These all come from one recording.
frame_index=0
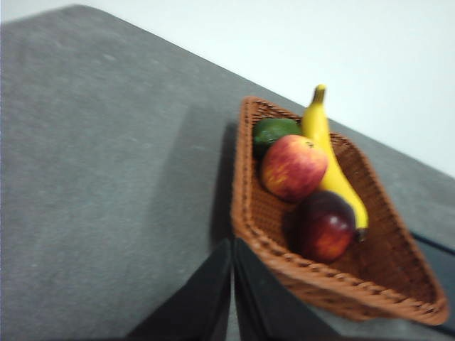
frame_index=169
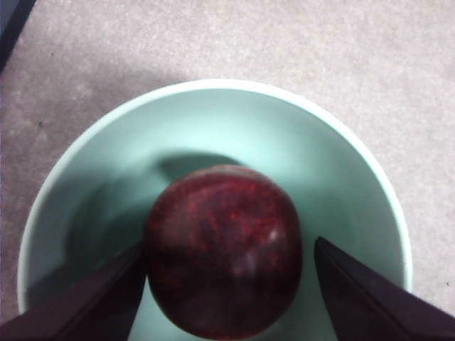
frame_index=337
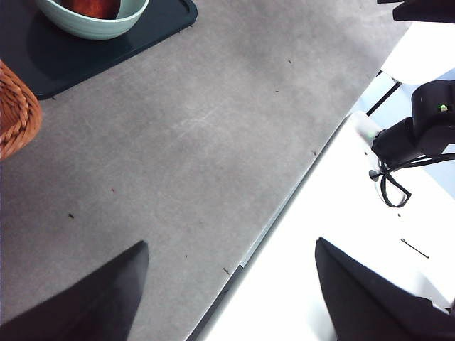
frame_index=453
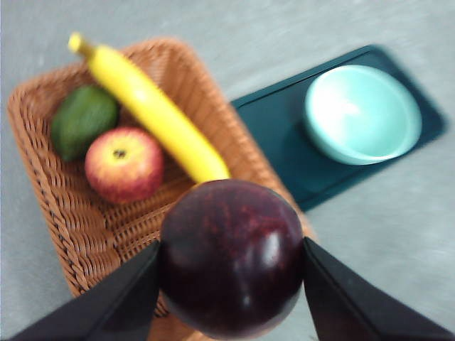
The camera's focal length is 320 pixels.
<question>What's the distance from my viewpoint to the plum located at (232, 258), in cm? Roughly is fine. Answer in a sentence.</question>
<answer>Its depth is about 10 centimetres.</answer>
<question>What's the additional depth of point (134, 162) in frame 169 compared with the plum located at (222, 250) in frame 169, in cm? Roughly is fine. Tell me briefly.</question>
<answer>4 centimetres, approximately.</answer>
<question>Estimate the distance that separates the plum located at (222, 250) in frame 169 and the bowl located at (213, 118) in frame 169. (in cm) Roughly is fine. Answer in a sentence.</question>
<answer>I get 6 centimetres.</answer>
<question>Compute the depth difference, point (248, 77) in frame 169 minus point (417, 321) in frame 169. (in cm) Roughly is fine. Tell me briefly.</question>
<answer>10 centimetres farther.</answer>
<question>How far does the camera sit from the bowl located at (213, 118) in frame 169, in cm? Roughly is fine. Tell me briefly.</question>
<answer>Maybe 13 centimetres.</answer>
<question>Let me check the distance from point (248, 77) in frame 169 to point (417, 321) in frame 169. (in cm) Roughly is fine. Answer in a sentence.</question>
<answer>That's roughly 13 centimetres.</answer>
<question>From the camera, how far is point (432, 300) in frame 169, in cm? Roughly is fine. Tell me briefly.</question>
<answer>Looks like 16 centimetres.</answer>
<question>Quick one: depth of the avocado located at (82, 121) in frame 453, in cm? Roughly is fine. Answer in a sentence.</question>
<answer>The camera is 31 centimetres from the avocado located at (82, 121) in frame 453.</answer>
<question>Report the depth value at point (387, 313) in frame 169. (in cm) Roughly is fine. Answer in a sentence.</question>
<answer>Its depth is about 7 centimetres.</answer>
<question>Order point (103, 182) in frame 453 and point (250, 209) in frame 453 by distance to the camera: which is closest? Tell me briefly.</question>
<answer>Should be point (250, 209) in frame 453.</answer>
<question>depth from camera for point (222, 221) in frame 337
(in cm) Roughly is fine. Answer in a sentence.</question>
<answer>I'd say 36 centimetres.</answer>
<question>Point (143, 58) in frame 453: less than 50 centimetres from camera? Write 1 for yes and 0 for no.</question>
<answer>1</answer>
